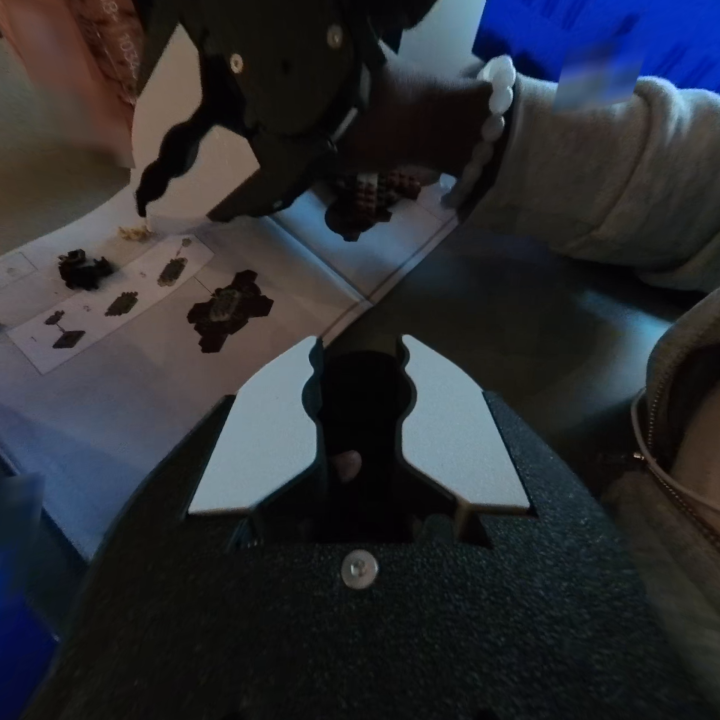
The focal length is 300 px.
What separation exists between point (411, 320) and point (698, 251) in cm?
20.4

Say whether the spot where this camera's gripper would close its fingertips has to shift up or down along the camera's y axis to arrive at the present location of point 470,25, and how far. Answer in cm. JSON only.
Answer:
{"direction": "up", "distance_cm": 41.2}

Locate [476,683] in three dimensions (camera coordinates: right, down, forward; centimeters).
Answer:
(1.5, 4.1, 3.9)

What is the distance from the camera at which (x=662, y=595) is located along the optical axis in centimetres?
14.4

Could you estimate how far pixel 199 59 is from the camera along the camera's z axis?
0.421 ft

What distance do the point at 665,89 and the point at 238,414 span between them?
0.889ft

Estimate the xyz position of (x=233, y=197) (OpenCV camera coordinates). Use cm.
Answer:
(-6.0, -7.8, 14.5)

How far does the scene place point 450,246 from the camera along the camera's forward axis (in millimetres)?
237

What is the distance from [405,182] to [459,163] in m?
0.072

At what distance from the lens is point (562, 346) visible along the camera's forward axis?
21.8 centimetres

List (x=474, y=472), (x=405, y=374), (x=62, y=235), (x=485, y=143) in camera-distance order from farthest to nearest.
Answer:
(x=62, y=235), (x=485, y=143), (x=405, y=374), (x=474, y=472)

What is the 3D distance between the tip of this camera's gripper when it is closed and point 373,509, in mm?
81

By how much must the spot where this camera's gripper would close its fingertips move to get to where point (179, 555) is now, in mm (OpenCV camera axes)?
(-33, 45, -89)

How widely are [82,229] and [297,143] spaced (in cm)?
16.5

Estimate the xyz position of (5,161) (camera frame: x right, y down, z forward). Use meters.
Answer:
(-0.239, -0.134, 0.203)

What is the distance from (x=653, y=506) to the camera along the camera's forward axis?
158 millimetres

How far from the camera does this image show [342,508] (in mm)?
143

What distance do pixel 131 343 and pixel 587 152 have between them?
0.922 ft

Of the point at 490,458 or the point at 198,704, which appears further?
the point at 490,458

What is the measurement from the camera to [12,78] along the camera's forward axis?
0.231 meters

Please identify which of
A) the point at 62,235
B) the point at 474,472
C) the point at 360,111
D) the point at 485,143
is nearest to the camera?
the point at 474,472

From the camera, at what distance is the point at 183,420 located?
16.1cm

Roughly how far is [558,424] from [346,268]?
17.5 cm

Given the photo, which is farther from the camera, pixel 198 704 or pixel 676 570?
pixel 676 570

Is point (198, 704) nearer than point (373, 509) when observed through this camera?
Yes

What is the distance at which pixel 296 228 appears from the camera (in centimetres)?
22.0

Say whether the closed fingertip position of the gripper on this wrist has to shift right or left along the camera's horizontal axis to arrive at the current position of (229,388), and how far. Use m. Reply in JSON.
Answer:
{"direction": "left", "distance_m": 0.074}
